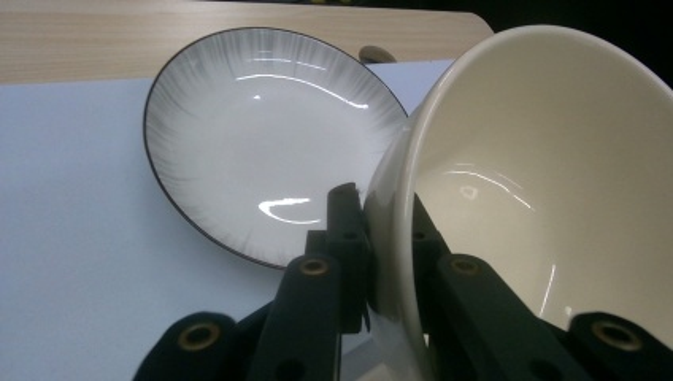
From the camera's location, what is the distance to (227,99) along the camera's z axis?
0.233 metres

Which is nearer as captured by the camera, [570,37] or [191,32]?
[570,37]

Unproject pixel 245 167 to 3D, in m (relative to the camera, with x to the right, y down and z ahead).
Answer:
(-0.057, -0.014, 0.219)

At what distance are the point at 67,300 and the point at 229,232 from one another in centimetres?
7.8

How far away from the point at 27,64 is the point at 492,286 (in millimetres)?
300

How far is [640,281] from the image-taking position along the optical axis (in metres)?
0.098

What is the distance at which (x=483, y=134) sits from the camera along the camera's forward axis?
0.113m

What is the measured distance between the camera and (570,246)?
0.365 feet

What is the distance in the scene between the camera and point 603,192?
0.344 feet

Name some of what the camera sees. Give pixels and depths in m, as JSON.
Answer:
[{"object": "grey-rimmed plate", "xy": [262, 135], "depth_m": 0.234}]

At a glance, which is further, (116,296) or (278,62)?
(278,62)

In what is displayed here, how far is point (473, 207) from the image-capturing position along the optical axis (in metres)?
0.125

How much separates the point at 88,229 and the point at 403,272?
17.7 cm

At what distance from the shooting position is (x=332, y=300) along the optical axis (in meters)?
0.059

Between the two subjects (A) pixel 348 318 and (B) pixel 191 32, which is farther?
(B) pixel 191 32

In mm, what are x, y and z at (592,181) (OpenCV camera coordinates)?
(81, -3, 107)

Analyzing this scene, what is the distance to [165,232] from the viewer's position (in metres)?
0.189
